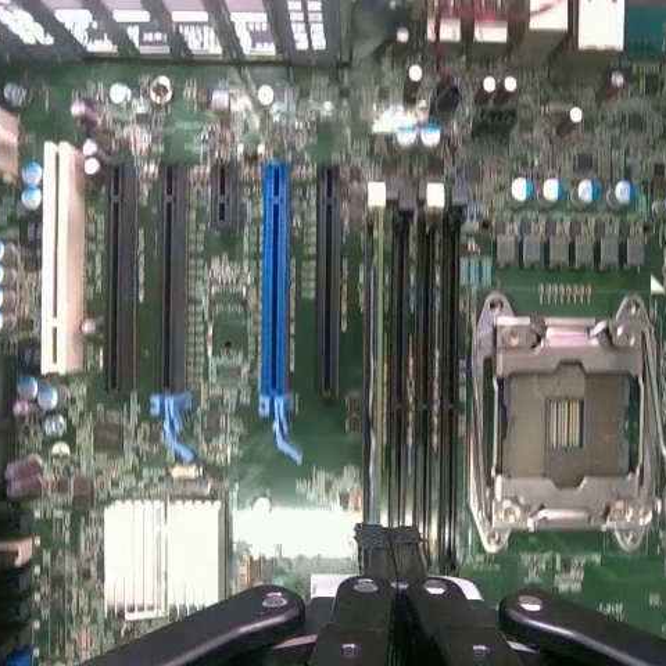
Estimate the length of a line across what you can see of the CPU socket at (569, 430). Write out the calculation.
Physical size ≈ 8.5 cm
Endpoints: (568, 319), (570, 529)
Size in the image = √((570 − 568)² + (529 − 319)²) = 210 px
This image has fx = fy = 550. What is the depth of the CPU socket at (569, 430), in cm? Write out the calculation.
Depth = focal length × physical size ÷ size in the image = 550 × 8.5 ÷ 210 = 22.3 cm
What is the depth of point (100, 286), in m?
0.219
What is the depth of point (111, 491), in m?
0.219
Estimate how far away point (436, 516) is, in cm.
22.0
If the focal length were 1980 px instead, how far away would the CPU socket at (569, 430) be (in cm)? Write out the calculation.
Depth = focal length × physical size ÷ size in the image = 1980 × 8.5 ÷ 210 = 80.1 cm
